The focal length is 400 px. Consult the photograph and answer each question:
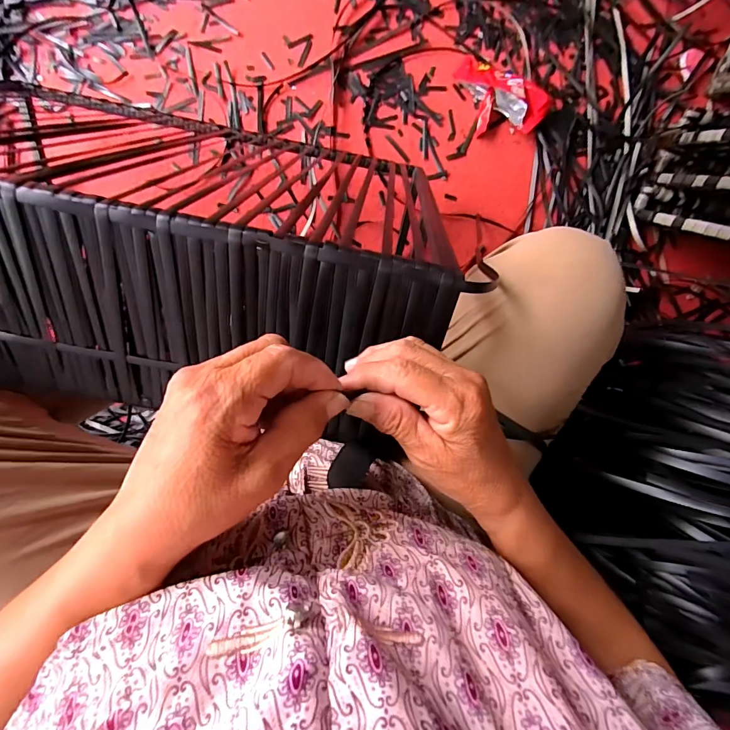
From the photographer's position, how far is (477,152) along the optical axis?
80.4 centimetres

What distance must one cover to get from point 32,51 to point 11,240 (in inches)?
31.29

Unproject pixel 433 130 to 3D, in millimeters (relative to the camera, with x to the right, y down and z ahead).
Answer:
(136, -466, 802)

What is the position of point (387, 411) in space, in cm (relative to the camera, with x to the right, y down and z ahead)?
(1.3, 2.8, 24.1)

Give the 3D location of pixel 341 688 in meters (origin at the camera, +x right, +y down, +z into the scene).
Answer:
(-0.009, 0.128, 0.159)

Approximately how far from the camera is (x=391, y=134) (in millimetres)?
800

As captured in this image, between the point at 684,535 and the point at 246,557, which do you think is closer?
the point at 246,557

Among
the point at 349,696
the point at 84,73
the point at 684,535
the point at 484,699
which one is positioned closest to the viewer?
the point at 349,696

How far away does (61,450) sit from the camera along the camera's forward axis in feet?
1.370

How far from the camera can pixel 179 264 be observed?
29.6 cm

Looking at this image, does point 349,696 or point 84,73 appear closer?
point 349,696

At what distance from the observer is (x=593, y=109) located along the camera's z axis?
2.659 ft

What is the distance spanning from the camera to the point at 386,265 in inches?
11.28

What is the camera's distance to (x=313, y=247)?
11.16 inches

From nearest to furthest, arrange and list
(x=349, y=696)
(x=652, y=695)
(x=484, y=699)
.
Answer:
1. (x=349, y=696)
2. (x=484, y=699)
3. (x=652, y=695)

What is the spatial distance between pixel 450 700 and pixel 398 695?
1.35 inches

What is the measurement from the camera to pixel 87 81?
2.549 feet

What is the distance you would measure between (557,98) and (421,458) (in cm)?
89.6

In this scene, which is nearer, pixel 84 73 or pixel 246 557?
pixel 246 557

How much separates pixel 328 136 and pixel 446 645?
84.4 centimetres

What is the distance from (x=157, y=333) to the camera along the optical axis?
1.096 ft

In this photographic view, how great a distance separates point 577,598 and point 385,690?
0.173 m

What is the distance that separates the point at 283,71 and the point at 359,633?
3.070 feet
